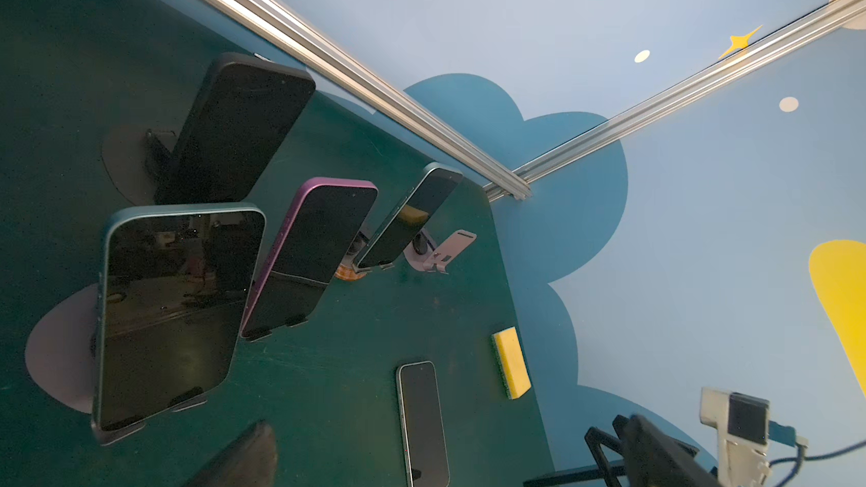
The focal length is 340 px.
Side to side, the width of the teal phone at pixel (172, 315) is about 8 cm.
The real-world distance between the teal phone at pixel (172, 315) and the purple phone at pixel (310, 256) is approximately 9 cm.
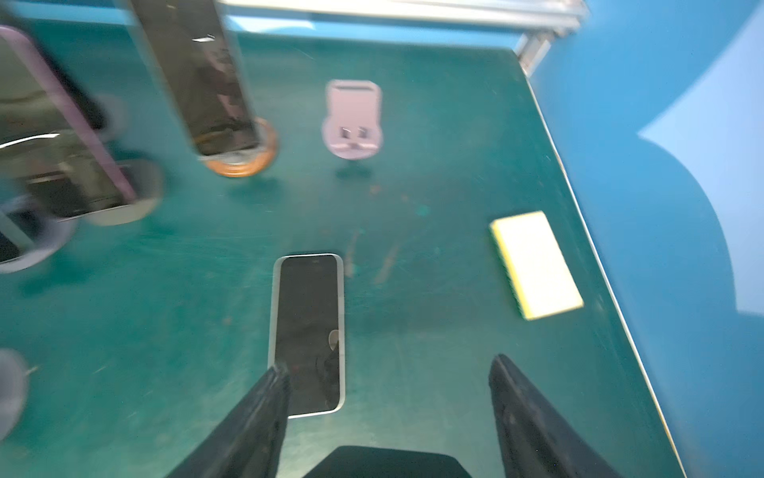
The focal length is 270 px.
Side to side, the width of the flat phone is about 8 cm.
The real-world distance between the yellow sponge at pixel (535, 265) and the flat phone at pixel (308, 331) is approximately 27 cm.
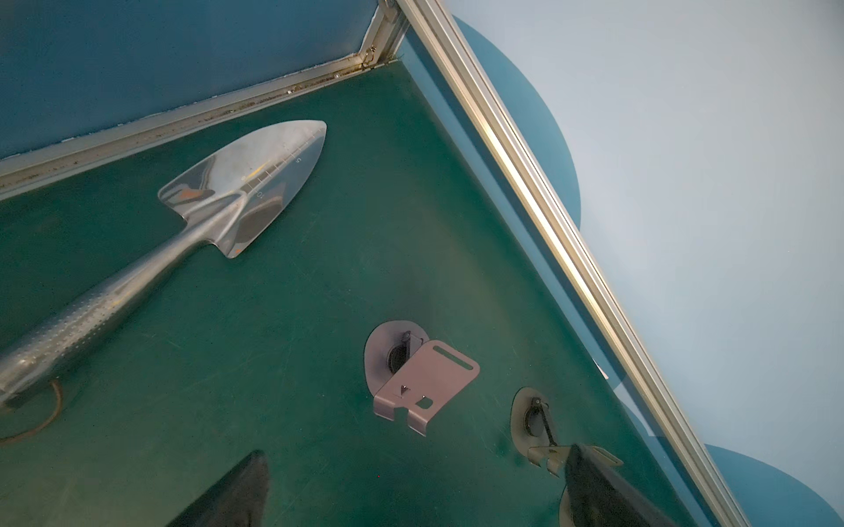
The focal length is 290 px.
Side to side, the width of the bare purple stand is about 9 cm.
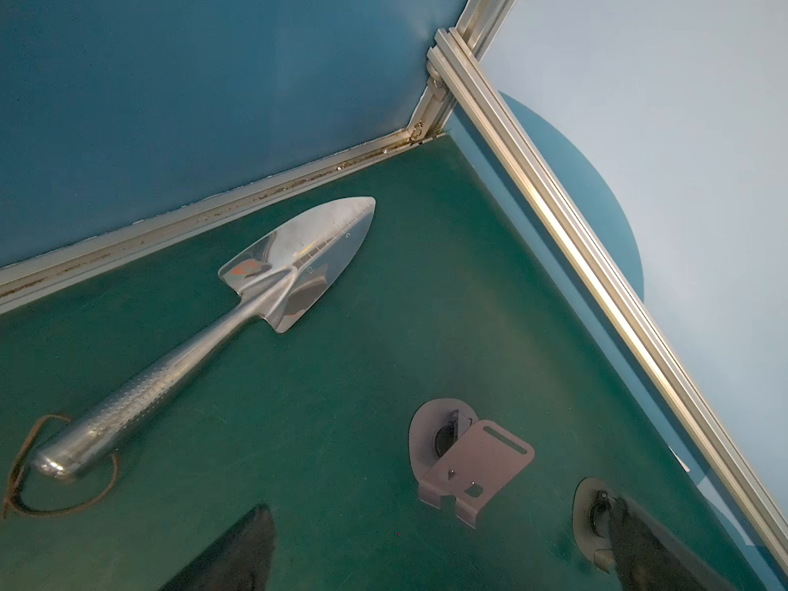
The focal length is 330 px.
Side to side, the width of the lilac end stand is about 9 cm.
